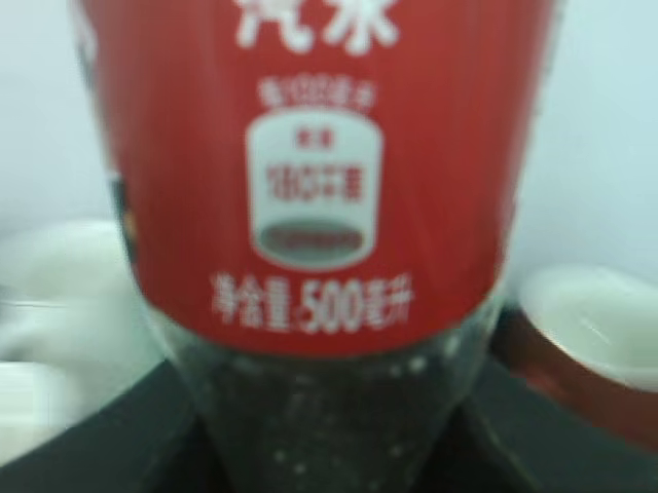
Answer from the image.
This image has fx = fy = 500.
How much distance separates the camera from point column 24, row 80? 38.9 cm
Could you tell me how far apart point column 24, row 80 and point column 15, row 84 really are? 0.8 cm
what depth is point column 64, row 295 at 29.2 cm
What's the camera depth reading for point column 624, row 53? 34.8 cm
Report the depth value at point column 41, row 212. 45.1 cm
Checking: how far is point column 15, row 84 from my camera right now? 39.1 cm
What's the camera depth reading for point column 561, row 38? 34.4 cm
